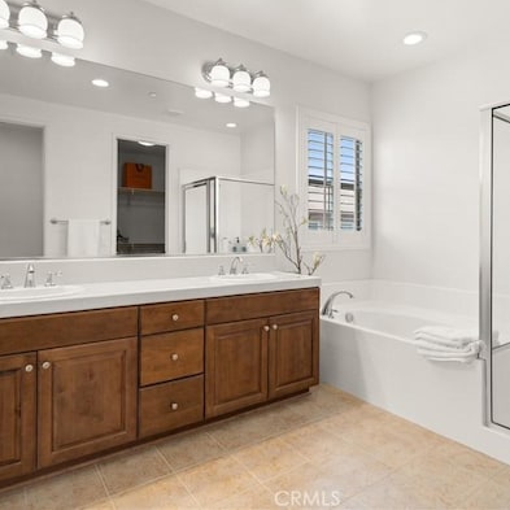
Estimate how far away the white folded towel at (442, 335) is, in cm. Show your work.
Edge pixels: (414, 333), (478, 339)
True span ≈ 36.6 cm
Span in the image = √((478 - 414)² + (339 - 333)²) = 64 px
Focal length ≈ 400 px
Depth = focal length × true span / span in the image = 400 × 36.6 / 64 = 228.8 cm
